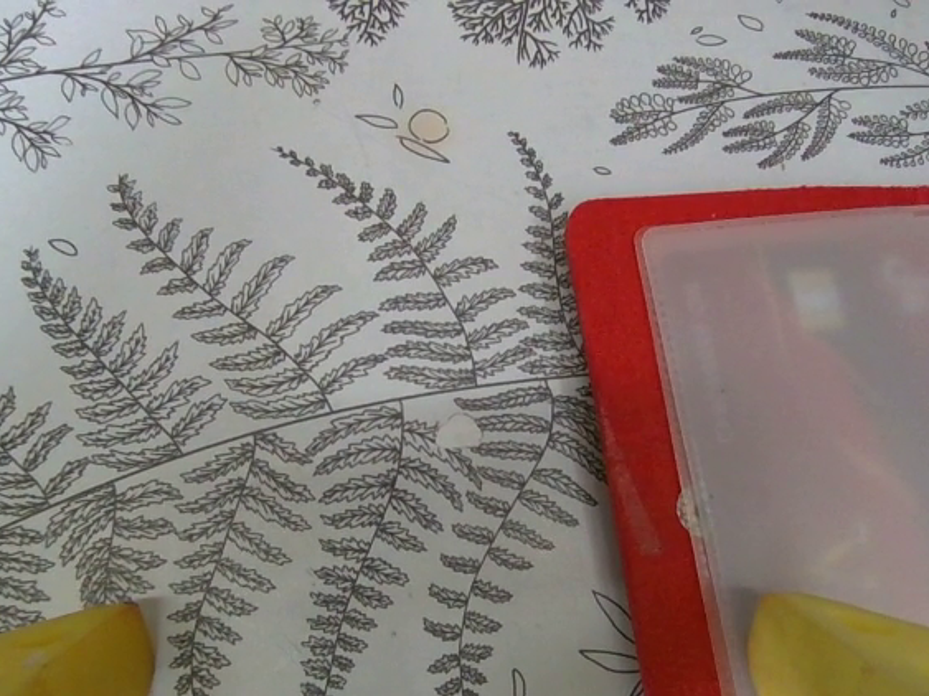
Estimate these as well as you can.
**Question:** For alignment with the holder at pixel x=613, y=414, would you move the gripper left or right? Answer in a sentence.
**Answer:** From the hand's current position, the holder at pixel x=613, y=414 is to the right.

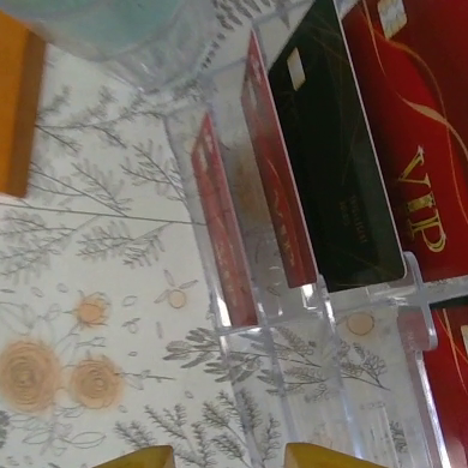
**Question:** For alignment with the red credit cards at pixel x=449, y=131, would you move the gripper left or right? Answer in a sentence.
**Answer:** From the hand's current position, the red credit cards at pixel x=449, y=131 are to the right.

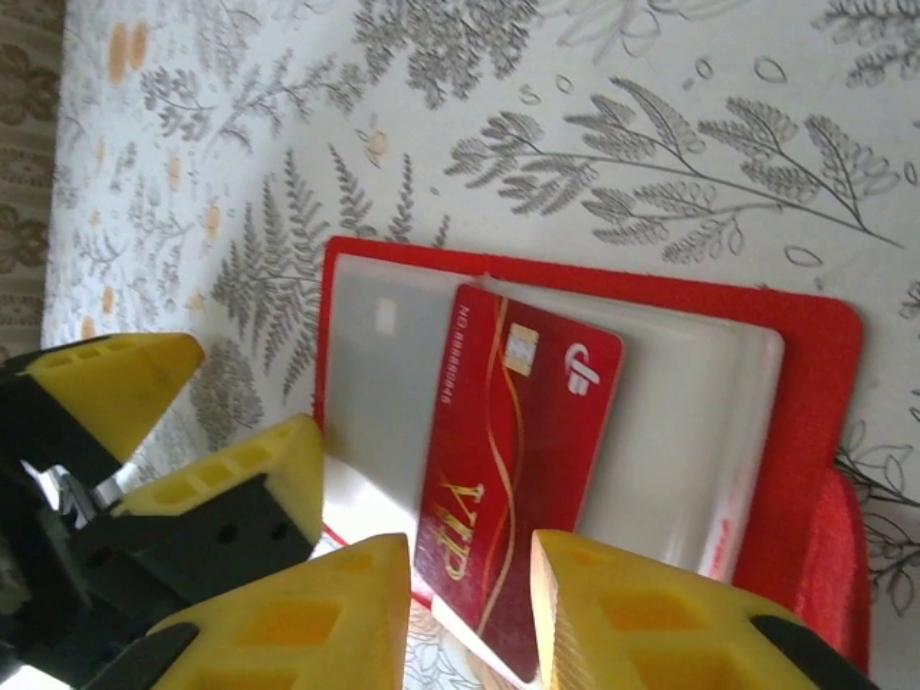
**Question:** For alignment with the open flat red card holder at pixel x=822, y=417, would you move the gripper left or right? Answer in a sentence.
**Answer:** From the hand's current position, the open flat red card holder at pixel x=822, y=417 is to the right.

